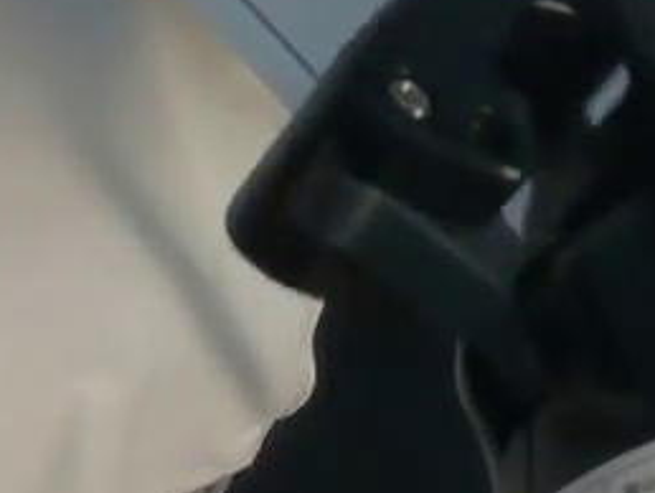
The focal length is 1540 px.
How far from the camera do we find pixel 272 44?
1.644 feet

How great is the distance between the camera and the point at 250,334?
0.91 m

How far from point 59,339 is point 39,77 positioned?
200 mm

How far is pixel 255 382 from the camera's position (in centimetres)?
96.9

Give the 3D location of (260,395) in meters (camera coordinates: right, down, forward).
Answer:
(-0.042, 0.093, 0.988)

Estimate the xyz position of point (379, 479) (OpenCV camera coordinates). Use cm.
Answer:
(4.1, 18.1, 121.2)

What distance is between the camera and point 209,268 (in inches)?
32.48

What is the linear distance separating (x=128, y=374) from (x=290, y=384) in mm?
149

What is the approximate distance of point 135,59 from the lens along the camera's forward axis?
667 millimetres

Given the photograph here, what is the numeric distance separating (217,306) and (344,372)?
236mm

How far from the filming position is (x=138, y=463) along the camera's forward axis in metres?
0.96

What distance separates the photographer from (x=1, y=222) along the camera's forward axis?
0.70 meters

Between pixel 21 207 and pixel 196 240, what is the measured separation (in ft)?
0.38

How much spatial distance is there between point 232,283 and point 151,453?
0.533 feet

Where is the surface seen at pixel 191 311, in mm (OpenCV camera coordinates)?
(-74, 35, 862)

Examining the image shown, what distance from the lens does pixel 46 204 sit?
0.71 meters

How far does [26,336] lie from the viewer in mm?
787
